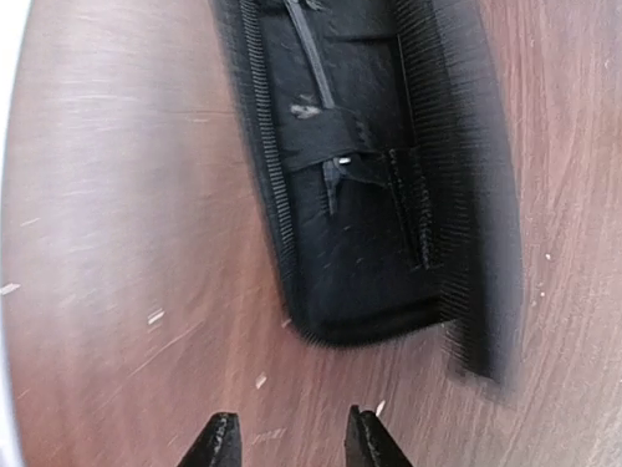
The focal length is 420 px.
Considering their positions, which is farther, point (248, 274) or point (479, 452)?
point (479, 452)

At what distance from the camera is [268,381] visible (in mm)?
183

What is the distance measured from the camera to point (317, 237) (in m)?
0.176

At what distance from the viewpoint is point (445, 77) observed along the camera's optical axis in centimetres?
17.5

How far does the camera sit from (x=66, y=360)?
15.9cm

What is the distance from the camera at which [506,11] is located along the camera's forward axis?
184 millimetres

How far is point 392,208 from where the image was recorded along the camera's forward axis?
18.3 cm

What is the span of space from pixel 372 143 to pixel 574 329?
183 millimetres

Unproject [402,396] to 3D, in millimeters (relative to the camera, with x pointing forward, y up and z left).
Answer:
(203, -84, -47)

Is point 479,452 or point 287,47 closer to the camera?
point 287,47

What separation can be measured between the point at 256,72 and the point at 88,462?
0.656ft

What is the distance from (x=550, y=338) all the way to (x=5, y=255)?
0.955ft

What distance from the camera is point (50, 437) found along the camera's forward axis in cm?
16.2

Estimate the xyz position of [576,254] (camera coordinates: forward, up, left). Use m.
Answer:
(0.220, -0.015, -0.160)

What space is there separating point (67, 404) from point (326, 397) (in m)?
0.122

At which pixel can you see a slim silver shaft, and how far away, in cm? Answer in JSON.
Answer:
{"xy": [312, 59], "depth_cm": 16.2}

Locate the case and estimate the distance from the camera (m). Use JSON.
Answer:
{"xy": [357, 247], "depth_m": 0.182}

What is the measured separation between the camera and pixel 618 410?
268mm

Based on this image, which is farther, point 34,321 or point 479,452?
point 479,452
